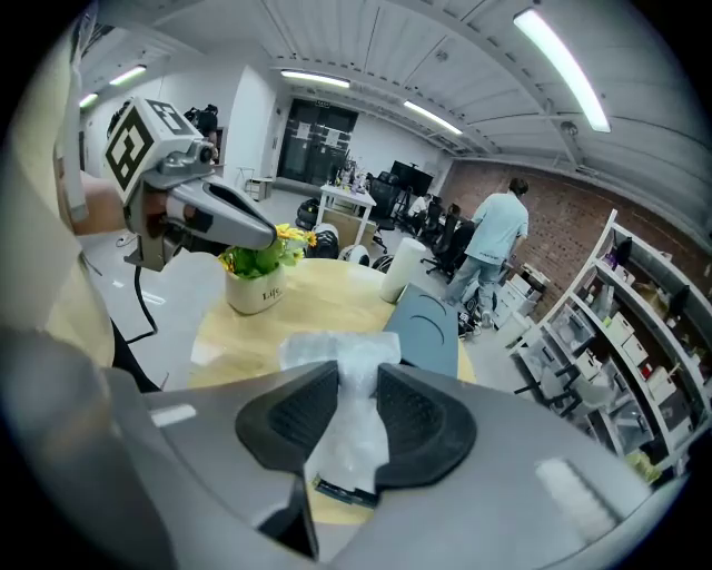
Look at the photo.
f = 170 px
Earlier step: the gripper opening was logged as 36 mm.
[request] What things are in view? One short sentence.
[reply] In view are two grippers, a round wooden table, a potted plant with yellow flowers, a white roll, a person, shelves and ceiling lights.
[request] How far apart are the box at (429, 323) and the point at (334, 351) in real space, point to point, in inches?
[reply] Around 10.9 inches, point to point.
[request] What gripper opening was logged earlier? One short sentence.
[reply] The gripper opening was logged as 36 mm.
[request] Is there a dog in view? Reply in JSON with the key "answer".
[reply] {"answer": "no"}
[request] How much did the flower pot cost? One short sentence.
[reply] I can't tell the flower pot's price from the photo.
